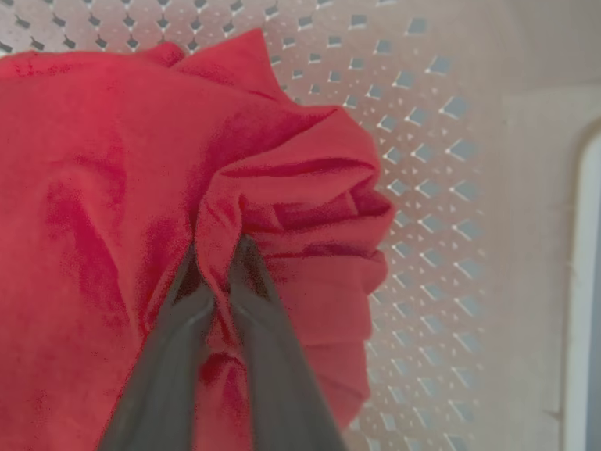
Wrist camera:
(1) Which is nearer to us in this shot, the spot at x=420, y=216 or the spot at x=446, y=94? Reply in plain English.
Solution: That would be the spot at x=446, y=94.
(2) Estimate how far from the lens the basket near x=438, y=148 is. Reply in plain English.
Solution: Roughly 14.5 centimetres from the viewpoint.
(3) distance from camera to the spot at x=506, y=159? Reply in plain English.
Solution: Looks like 12.8 centimetres.
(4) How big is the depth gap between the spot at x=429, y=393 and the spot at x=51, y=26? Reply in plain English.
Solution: It's 3.7 centimetres deeper.
